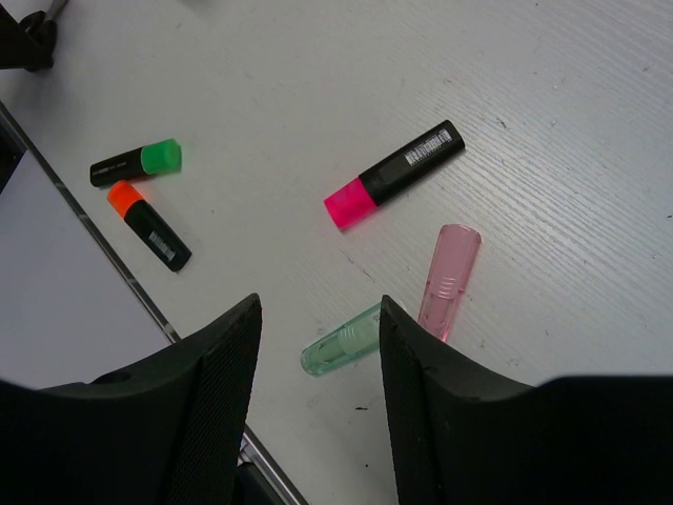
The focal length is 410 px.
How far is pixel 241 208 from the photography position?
0.346 metres

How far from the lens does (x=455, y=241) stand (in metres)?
0.267

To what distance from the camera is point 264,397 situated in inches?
12.80

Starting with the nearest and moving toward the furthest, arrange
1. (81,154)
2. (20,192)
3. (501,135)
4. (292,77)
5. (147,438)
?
(147,438) < (501,135) < (292,77) < (81,154) < (20,192)

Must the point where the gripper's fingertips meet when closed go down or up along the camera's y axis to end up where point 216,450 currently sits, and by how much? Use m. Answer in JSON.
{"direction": "down", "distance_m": 0.028}

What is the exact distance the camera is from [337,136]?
0.319 meters

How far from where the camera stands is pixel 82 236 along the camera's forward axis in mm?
411

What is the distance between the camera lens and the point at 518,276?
26.4 centimetres

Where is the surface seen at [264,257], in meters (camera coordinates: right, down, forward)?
(-0.059, -0.001, 0.335)

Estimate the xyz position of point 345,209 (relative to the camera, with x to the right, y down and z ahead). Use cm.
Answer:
(0.6, -3.5, 29.5)

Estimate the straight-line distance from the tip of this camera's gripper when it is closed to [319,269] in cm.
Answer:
16.7

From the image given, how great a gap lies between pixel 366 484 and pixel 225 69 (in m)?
0.357

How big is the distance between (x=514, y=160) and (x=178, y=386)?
0.855 ft

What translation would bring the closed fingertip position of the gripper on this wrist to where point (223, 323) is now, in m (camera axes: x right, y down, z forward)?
(-0.025, 0.002, -0.034)

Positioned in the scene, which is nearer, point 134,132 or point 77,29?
point 134,132

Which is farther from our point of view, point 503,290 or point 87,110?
point 87,110

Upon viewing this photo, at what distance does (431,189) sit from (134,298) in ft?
0.928

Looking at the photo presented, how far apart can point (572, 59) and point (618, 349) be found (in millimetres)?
184

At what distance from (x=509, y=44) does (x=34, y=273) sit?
19.46 inches

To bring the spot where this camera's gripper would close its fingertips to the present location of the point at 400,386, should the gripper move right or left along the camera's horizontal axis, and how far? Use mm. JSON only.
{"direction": "right", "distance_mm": 21}

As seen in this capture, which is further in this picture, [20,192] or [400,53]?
[20,192]

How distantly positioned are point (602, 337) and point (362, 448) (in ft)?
0.570

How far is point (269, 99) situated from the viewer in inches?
13.56

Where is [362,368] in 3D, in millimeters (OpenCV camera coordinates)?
(18, 79, 298)

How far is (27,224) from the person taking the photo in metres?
0.444

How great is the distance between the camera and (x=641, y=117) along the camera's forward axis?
0.246m

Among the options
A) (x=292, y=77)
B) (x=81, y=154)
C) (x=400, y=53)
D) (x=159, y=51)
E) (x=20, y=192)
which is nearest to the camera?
(x=400, y=53)
